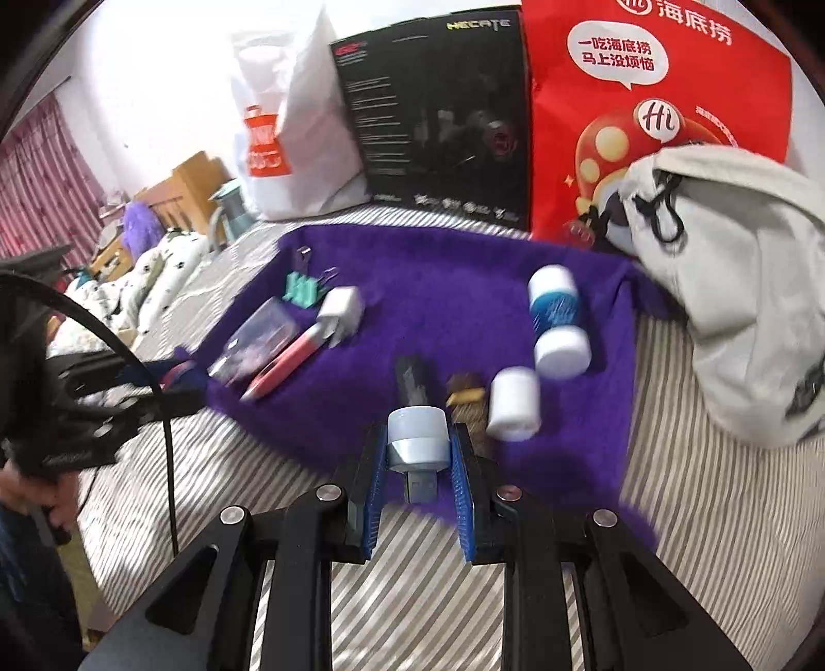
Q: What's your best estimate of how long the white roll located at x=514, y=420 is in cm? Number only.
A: 4.4
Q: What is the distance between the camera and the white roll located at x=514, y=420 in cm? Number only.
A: 16.4
